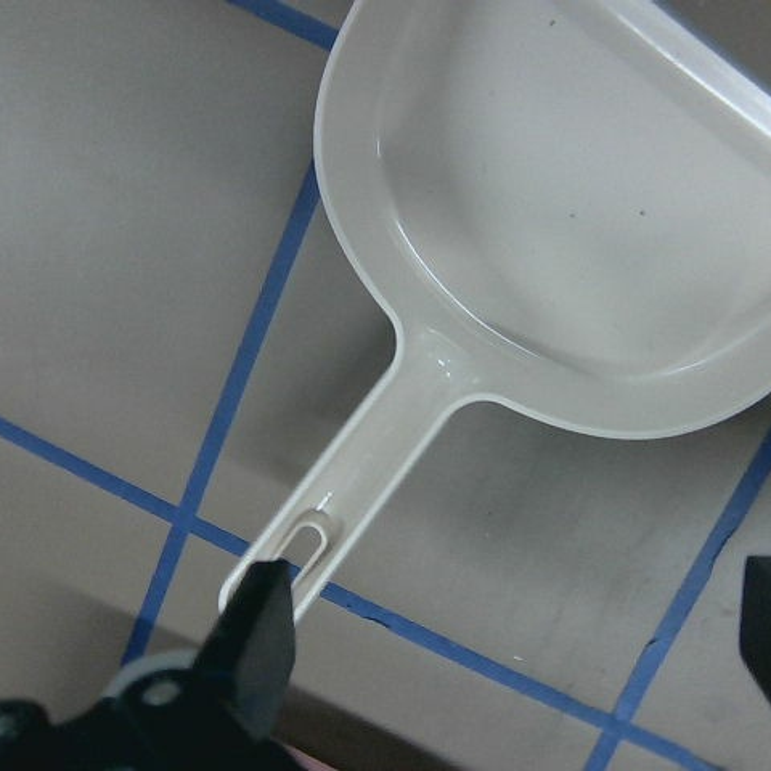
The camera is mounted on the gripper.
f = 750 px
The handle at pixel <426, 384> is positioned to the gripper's left.
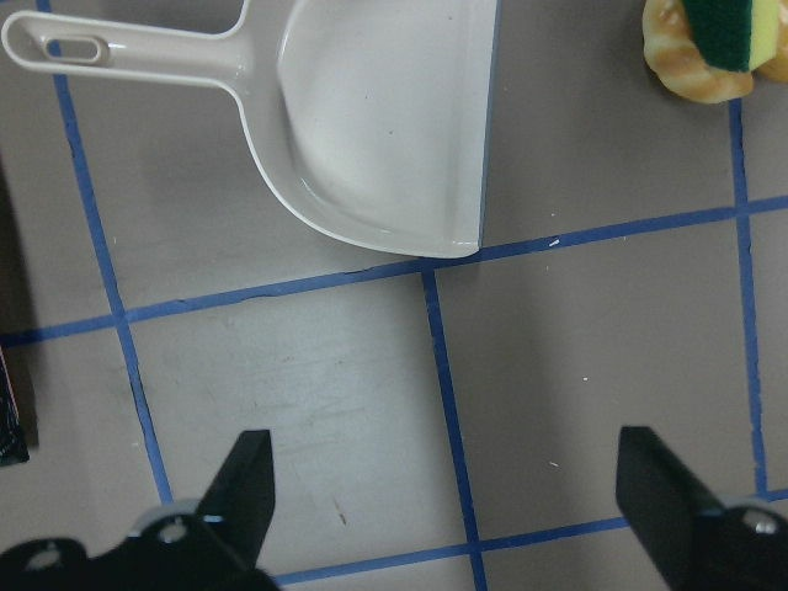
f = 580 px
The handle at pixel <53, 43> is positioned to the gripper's left.
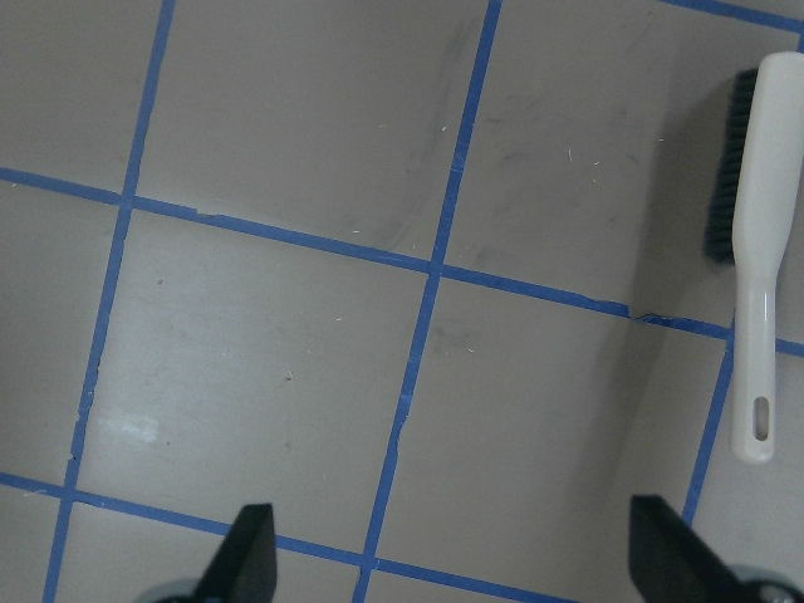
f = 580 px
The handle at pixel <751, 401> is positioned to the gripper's right.
